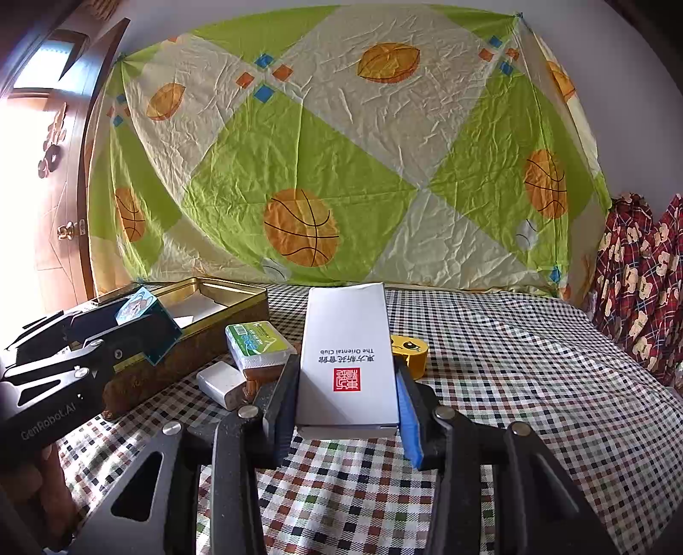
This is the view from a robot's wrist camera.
Q: how far between the tall white carton near (347, 358) and the surface at (546, 418)
(A) 0.351 metres (B) 0.207 metres
A: (B) 0.207 metres
Q: Roughly how far is the yellow face block near (409, 348) from the green-topped pack near (258, 343) in the actual scene?
(A) 0.489 metres (B) 0.145 metres (C) 0.266 metres
A: (B) 0.145 metres
Q: Range to the tall white carton near (347, 358)?
(A) 0.109 metres (B) 0.185 metres
A: (A) 0.109 metres
Q: What's the camera depth reading for the small white box near (220, 382)?
(A) 0.113 metres (B) 0.204 metres
A: (B) 0.204 metres
Q: So which is further, the surface at (308, 355) or the green-topped pack near (258, 343)?
(A) the green-topped pack near (258, 343) (B) the surface at (308, 355)
A: (A) the green-topped pack near (258, 343)
